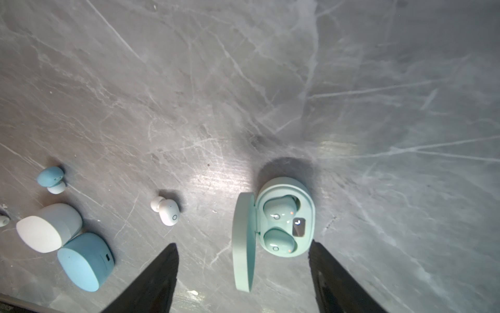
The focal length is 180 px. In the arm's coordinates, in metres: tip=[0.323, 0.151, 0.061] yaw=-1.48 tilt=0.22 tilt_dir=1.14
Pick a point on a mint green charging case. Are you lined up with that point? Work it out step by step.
Mint green charging case: pixel (247, 228)
Spot straight below the gripper: (245, 252)
Error right in the image ≈ -0.001 m
Error up in the image ≈ 0.009 m
Image right, in the arm's axes = (cos(yaw), sin(yaw)) = (cos(-1.48), sin(-1.48)) = (0.091, -0.996)
Image up, in the arm's axes = (-sin(yaw), cos(yaw)) = (0.996, 0.091)
Move = error right · image right + error up · image up = -0.001 · (0.091, -0.996) + 0.009 · (0.996, 0.091) = (0.009, 0.002) m
Target = tip + move = (0.323, 0.151) + (0.009, 0.002) = (0.332, 0.153) m
Length of the move = √(0.009² + 0.002²) = 0.009 m
Lined up (within 0.02 m)? 0.009 < 0.02, so yes
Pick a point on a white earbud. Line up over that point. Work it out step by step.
White earbud: pixel (164, 205)
Spot straight below the gripper: (245, 252)
Error right in the image ≈ -0.077 m
Error up in the image ≈ -0.010 m (measured in the arm's xy plane; from this camera angle, the point appears above the landing spot)
Image right, in the arm's axes = (cos(yaw), sin(yaw)) = (cos(-1.48), sin(-1.48)) = (0.091, -0.996)
Image up, in the arm's axes = (-sin(yaw), cos(yaw)) = (0.996, 0.091)
Move = error right · image right + error up · image up = -0.077 · (0.091, -0.996) + (-0.010) · (0.996, 0.091) = (-0.017, 0.076) m
Target = tip + move = (0.323, 0.151) + (-0.017, 0.076) = (0.306, 0.227) m
Length of the move = √((-0.017)² + 0.076²) = 0.078 m
Lined up to begin with (within 0.02 m)? 0.078 ≥ 0.02, so no
